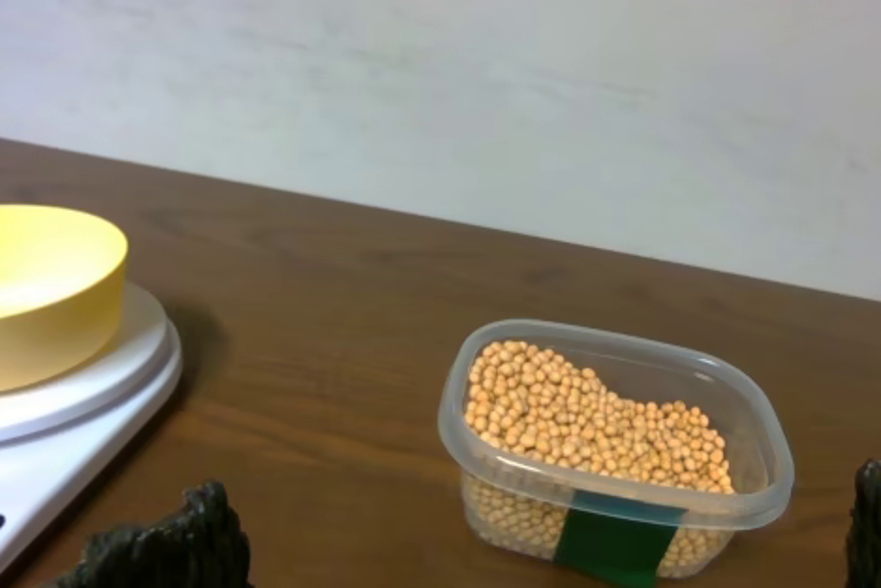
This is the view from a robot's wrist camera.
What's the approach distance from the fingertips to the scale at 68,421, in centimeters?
15.9 cm
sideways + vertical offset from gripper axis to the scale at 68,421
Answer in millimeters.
213 mm to the left and 83 mm down
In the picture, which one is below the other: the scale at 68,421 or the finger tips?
the finger tips
